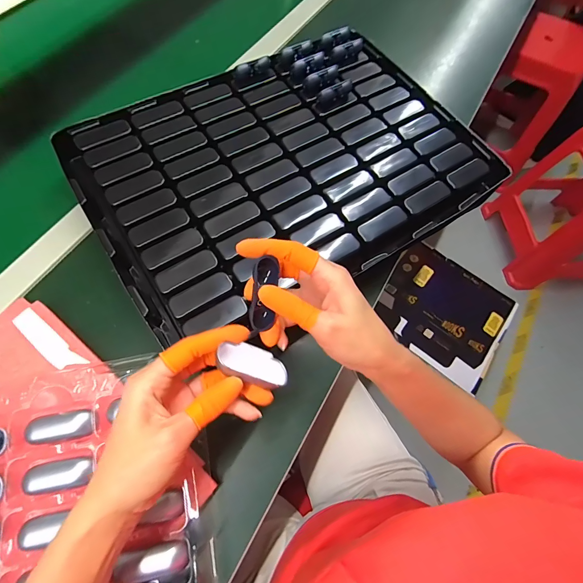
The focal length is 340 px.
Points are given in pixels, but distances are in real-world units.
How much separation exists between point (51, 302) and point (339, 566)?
0.380 meters

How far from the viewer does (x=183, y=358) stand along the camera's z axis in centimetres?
23.2

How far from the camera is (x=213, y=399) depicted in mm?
226

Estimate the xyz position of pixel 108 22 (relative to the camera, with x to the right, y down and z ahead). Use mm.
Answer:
(-402, -590, 737)

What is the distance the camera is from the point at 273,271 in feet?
0.855

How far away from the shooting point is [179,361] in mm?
231

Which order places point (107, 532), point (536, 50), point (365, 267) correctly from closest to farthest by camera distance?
point (107, 532), point (365, 267), point (536, 50)

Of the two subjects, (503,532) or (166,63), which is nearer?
(503,532)

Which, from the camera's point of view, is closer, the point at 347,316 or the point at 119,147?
the point at 347,316

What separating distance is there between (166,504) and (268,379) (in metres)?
0.145

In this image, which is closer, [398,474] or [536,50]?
[398,474]

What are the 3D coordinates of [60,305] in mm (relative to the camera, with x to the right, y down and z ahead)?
(-257, 16, 373)

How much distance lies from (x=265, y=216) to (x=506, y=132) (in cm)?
170.4

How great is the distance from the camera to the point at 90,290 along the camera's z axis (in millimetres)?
387

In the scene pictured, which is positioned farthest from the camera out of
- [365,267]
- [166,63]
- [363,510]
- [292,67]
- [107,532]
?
[166,63]

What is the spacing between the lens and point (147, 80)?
586mm

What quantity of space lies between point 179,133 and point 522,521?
501 mm

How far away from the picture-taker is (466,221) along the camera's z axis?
1.397 metres

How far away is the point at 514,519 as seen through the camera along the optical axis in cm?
23.1

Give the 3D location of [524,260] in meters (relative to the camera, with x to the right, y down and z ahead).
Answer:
(0.855, -0.112, 1.236)

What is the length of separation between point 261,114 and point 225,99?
52 millimetres

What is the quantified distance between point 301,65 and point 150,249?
33.0 cm

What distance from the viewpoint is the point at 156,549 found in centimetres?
26.7
